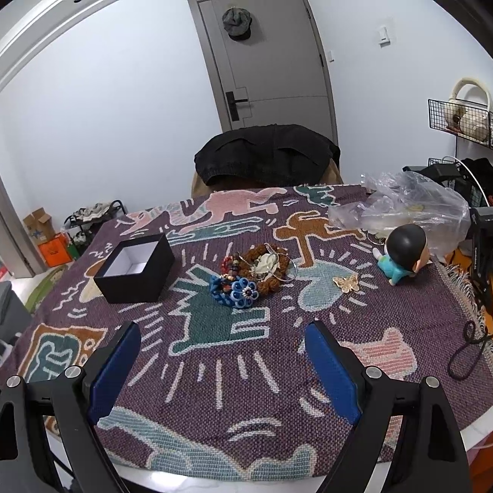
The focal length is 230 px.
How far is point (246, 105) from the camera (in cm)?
144.3
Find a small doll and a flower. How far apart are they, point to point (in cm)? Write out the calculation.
Small doll: pixel (406, 247), depth: about 22.9 cm
Flower: pixel (244, 293), depth: about 30.0 cm
Gap in the image plane: about 21.5 cm
Depth gap = 30.0 - 22.9 = 7.1 cm
Total distance = sqrt(gap in the image plane^2 + depth gap^2) = sqrt(21.5^2 + 7.1^2) = 22.6 cm
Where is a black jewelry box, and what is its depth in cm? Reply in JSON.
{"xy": [132, 274], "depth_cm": 33.2}
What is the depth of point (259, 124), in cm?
152.8
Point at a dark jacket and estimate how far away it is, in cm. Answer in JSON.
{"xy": [271, 154], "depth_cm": 71.9}
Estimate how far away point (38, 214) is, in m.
2.025
